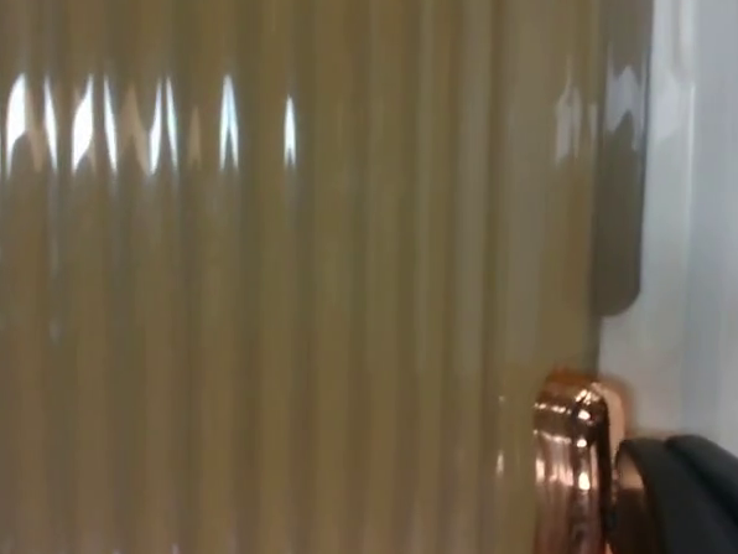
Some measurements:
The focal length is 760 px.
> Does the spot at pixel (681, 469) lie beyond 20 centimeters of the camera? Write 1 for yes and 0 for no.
0
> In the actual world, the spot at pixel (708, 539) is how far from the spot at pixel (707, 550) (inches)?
~0.1 inches
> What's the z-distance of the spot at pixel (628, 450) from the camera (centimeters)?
The spot at pixel (628, 450) sits about 11.3 centimeters away.
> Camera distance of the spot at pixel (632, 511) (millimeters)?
Its depth is about 107 millimeters.
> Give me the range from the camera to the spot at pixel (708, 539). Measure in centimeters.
Depth: 8.6 centimeters.
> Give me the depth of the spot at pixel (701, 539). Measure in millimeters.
The depth is 87 millimeters.
